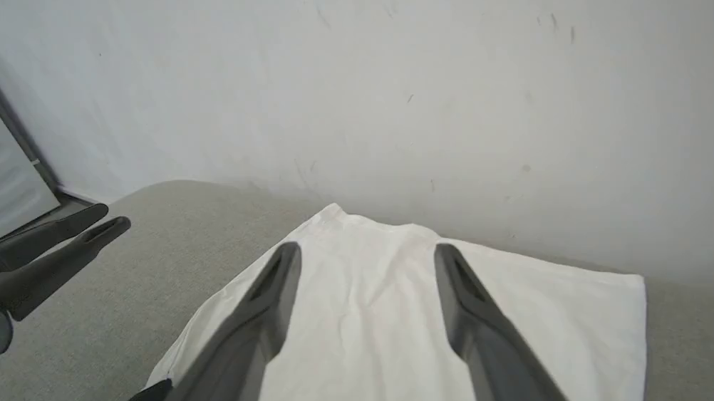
- the depth at point x=583, y=349?
- The z-distance from the camera to point x=583, y=349 is 23.5 centimetres.
- Has point x=668, y=316 got more than 10 centimetres of space between it and the camera? Write 1 for yes and 0 for no.
- 1
- Say whether point x=10, y=362 sits closer to the lens than point x=69, y=159 does. Write 1 for yes and 0 for no.
- 1
- For this photo, is point x=159, y=43 or point x=454, y=55 closer to the camera?
- Of point x=159, y=43 and point x=454, y=55, nearest the camera position is point x=454, y=55.
